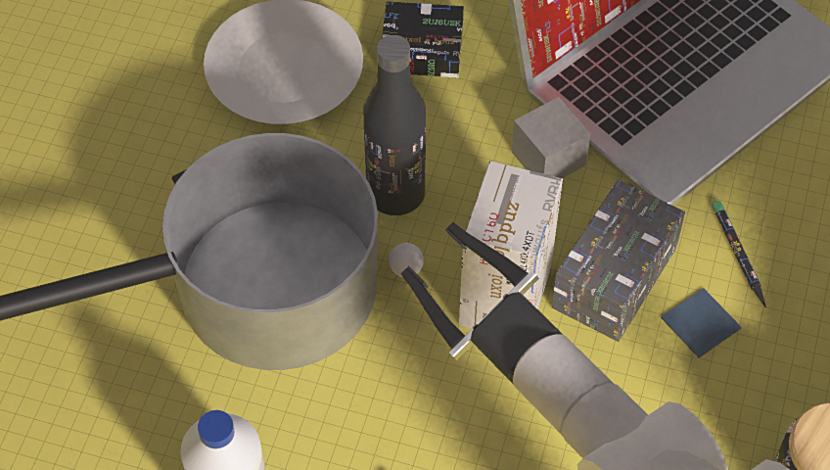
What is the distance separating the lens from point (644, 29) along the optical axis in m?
1.814

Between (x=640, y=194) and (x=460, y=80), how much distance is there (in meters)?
0.266

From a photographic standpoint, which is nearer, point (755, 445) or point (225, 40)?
point (755, 445)

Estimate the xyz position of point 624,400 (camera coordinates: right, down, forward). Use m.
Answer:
(0.156, 0.123, 1.241)

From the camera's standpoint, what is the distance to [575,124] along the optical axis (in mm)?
1691

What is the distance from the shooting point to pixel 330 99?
5.778 ft

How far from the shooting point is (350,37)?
5.919 feet

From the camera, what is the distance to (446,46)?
70.02 inches

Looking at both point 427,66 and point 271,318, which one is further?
point 427,66

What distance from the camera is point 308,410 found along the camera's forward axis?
1578mm

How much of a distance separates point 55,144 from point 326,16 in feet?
1.059

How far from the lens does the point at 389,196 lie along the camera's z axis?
166.9 centimetres

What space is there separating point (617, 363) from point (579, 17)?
390 millimetres

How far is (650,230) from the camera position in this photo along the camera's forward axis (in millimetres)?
1608

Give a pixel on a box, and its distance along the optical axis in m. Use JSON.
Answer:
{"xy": [428, 35], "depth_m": 1.786}

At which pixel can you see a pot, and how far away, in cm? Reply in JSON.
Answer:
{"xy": [255, 253], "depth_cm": 166.8}

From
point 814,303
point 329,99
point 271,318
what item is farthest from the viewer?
point 329,99

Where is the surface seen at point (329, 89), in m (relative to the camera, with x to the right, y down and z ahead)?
(-0.091, -0.154, 1.772)

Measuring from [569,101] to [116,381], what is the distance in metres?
0.553
